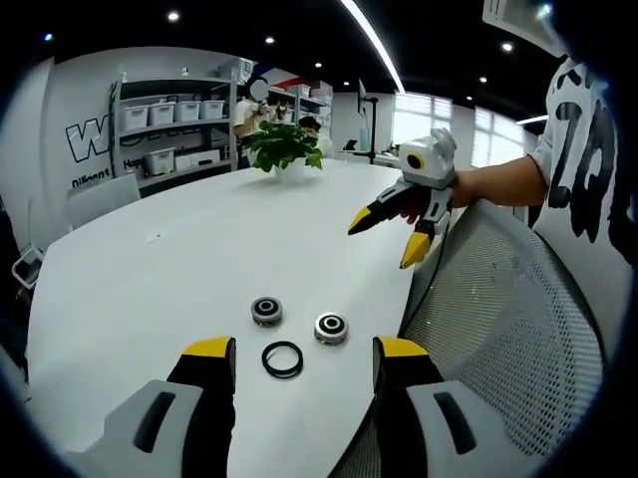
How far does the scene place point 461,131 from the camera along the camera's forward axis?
3.725m

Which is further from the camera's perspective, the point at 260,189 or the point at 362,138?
the point at 362,138

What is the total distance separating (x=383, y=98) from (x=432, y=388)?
595.8cm

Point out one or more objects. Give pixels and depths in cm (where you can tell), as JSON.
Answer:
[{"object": "ring", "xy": [281, 359]}, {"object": "wheels", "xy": [266, 312], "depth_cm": 25.4}]

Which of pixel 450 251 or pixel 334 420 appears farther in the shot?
pixel 450 251

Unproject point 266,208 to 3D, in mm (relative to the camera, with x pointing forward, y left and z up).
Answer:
(641, 146, 106)

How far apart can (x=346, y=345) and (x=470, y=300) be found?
165mm

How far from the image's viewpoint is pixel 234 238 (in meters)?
0.462

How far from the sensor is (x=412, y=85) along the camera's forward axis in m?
3.685

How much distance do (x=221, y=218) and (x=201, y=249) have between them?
17.6cm

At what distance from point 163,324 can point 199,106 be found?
241.9 cm

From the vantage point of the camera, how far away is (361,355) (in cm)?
22.0

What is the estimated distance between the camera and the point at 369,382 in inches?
7.31

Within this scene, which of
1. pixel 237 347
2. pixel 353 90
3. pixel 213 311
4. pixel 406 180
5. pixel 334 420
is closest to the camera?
pixel 334 420

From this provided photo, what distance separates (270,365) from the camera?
20.3 cm

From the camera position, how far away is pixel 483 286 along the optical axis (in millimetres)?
189

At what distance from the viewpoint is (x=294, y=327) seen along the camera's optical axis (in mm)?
257

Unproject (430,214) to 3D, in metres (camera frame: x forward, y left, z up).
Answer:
(0.236, -0.147, 0.035)
